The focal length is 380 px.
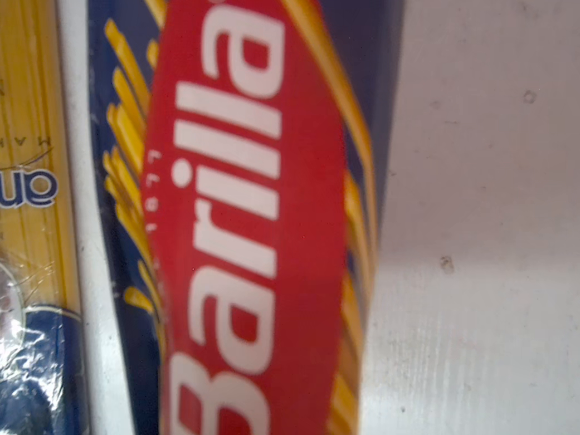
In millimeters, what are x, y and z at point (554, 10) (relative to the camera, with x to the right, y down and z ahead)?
(100, -75, 170)

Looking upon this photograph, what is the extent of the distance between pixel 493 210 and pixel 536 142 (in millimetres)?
30

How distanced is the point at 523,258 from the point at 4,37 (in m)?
0.250

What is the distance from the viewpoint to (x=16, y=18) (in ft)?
0.524

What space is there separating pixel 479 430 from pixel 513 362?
3.4 centimetres

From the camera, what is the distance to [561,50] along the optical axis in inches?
6.75

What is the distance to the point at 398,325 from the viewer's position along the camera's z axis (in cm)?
18.5

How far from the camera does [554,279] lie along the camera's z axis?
18.0cm

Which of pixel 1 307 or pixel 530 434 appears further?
pixel 530 434

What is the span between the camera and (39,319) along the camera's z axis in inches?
6.72

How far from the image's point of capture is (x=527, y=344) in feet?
0.601

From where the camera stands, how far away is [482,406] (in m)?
0.187

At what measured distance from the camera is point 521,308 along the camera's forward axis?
18.2 centimetres

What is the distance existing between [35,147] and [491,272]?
0.217 m

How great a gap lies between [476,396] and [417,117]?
0.122m

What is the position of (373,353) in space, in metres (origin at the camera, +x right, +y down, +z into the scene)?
(0.038, 0.061, 0.187)

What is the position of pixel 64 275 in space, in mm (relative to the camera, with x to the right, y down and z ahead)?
(-117, 28, 176)

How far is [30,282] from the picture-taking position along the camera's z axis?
0.168 metres

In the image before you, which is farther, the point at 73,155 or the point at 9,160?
the point at 73,155

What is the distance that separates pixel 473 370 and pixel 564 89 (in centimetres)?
11.6
